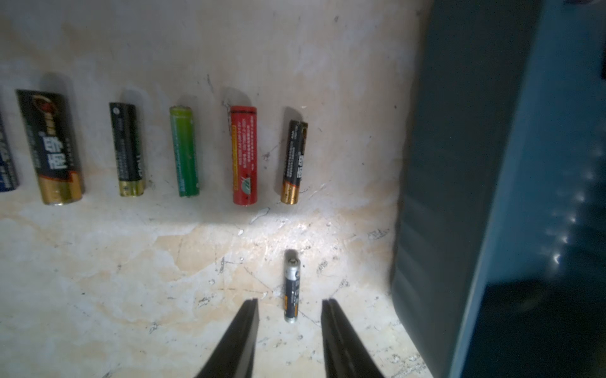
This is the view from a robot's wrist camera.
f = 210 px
the green battery at (185,152) depth (from camera):
11 cm.
the small black-and-copper battery at (294,161) depth (from camera):
11 cm.
the storage box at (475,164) depth (from camera):
7 cm.
the slim battery at (292,284) depth (from camera):
13 cm.
the fat black-and-gold battery at (49,147) depth (from camera):
10 cm.
gripper-frame in-plane fingertip move to the fat black-and-gold battery at (49,147):
Left 11 cm and up 6 cm.
